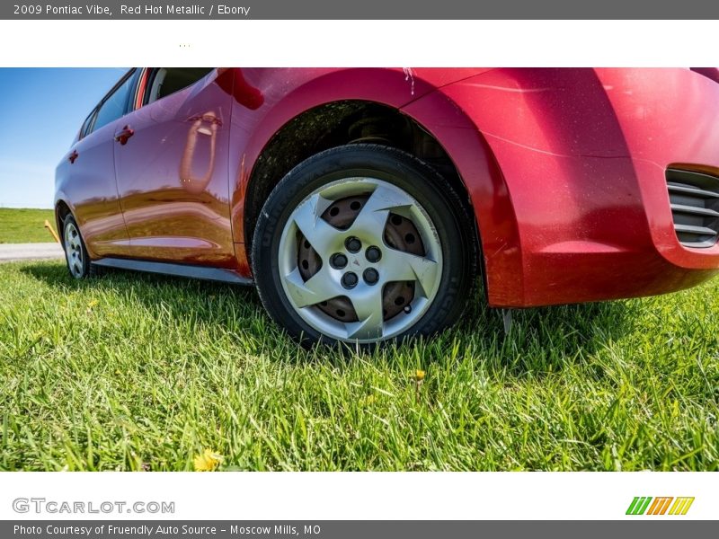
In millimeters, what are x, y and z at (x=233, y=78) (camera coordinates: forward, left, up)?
(1592, 515, 778)

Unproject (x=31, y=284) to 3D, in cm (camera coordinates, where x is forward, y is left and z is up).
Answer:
(340, 285, -13)

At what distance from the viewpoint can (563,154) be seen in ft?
3.56

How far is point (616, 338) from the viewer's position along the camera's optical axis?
4.82ft

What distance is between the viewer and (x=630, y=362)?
1288mm

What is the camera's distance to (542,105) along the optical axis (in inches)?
42.9

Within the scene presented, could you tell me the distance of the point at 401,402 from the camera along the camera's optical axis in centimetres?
110

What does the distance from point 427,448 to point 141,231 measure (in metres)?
2.11

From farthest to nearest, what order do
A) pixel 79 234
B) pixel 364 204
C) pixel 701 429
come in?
1. pixel 79 234
2. pixel 364 204
3. pixel 701 429

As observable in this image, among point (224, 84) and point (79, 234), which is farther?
point (79, 234)

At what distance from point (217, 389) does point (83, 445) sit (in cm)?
36

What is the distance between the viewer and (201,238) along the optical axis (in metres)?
1.85

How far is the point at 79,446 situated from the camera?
0.98 metres

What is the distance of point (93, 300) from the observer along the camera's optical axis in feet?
7.30

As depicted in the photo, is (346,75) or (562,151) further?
(346,75)

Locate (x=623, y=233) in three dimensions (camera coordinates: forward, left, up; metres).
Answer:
(1.09, -0.74, 0.10)

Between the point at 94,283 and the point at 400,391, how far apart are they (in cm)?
278

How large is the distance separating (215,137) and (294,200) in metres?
0.53

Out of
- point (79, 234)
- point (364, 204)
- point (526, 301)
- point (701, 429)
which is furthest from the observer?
point (79, 234)

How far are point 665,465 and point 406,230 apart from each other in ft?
3.04

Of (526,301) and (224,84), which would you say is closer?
(526,301)

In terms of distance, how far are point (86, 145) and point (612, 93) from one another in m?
3.33

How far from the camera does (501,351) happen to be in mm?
1354
